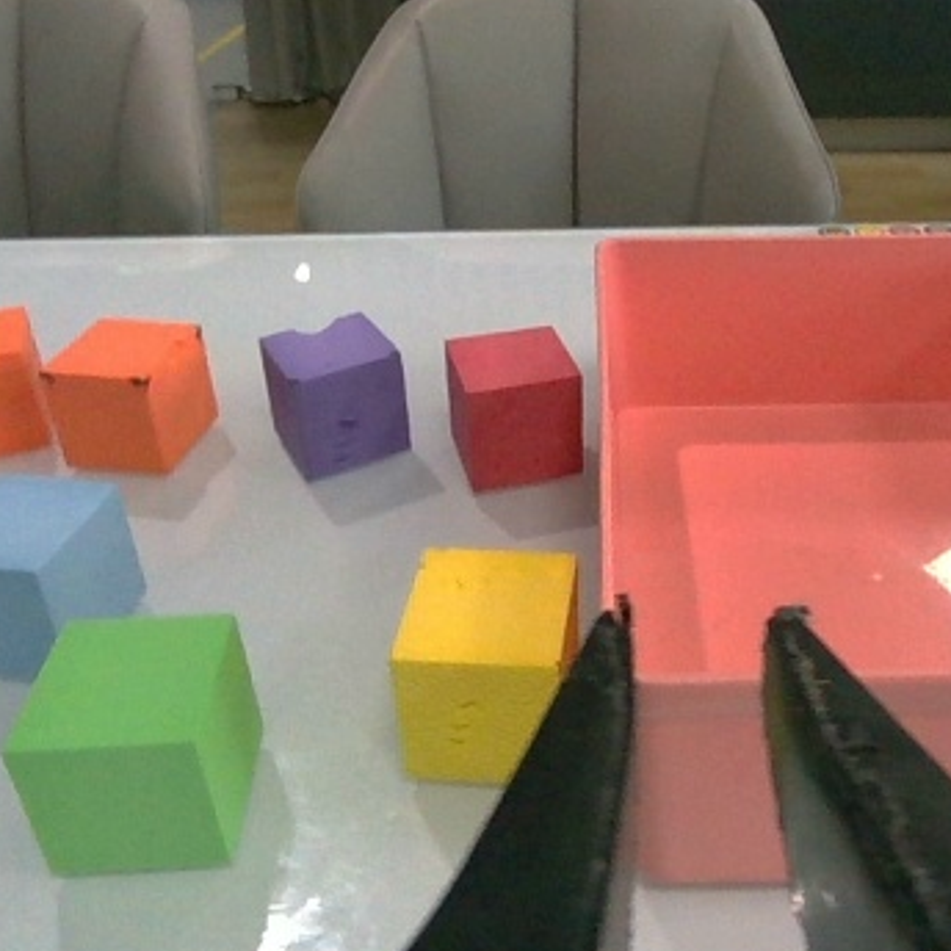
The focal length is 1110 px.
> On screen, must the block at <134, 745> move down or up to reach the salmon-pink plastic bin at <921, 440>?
Up
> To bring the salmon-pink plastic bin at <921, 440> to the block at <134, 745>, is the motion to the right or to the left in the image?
Left
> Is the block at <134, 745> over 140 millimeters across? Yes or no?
No
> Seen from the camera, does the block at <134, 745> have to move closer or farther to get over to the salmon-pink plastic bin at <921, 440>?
Farther
